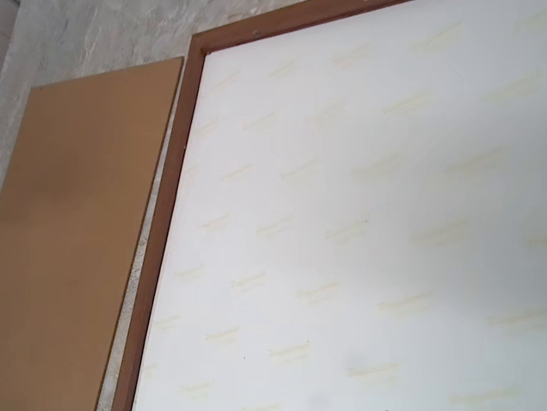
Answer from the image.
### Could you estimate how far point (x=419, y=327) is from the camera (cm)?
24.6cm.

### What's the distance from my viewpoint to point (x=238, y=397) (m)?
0.285m.

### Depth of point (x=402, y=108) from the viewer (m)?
0.297m.

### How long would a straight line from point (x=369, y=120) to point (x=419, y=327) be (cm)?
14.1cm.

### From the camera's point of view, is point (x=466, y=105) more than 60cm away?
No.

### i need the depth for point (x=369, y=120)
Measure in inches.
12.0in.

